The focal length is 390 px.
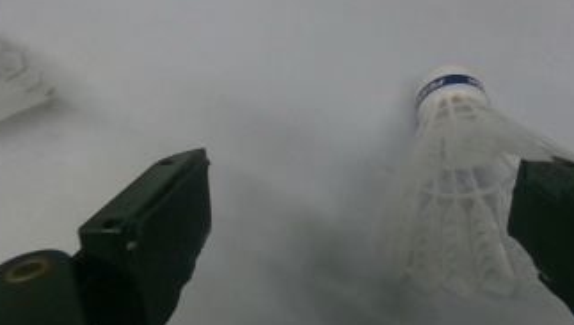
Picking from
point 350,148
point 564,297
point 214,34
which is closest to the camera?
point 564,297

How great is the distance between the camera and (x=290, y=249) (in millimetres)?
137

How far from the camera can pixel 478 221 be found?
5.35 inches

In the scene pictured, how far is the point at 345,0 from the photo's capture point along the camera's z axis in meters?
0.19

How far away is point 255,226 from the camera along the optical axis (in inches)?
5.56

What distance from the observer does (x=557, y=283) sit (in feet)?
0.24

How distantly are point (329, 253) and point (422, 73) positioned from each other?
0.09 metres

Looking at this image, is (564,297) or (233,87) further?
(233,87)

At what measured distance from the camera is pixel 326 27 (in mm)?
185

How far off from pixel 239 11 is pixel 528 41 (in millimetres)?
143

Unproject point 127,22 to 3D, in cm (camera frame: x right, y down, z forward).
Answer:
(-7.7, -6.8, 19.2)

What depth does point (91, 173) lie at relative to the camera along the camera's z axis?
153 millimetres

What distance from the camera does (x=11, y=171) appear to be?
15.5 cm

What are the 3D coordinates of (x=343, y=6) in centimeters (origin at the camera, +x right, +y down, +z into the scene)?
(2.9, -7.9, 19.2)

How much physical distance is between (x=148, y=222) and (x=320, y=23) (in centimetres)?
14.6

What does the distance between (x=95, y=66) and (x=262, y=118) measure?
3.18 inches

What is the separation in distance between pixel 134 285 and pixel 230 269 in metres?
0.07

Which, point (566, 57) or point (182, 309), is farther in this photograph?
point (566, 57)

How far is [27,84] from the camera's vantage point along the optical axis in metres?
0.17

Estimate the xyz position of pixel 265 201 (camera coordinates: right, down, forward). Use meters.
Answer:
(-0.008, 0.014, 0.145)

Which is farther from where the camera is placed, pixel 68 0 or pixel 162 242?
pixel 68 0

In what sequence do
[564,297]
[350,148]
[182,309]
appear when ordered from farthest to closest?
1. [350,148]
2. [182,309]
3. [564,297]

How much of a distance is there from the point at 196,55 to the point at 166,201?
11.9 cm
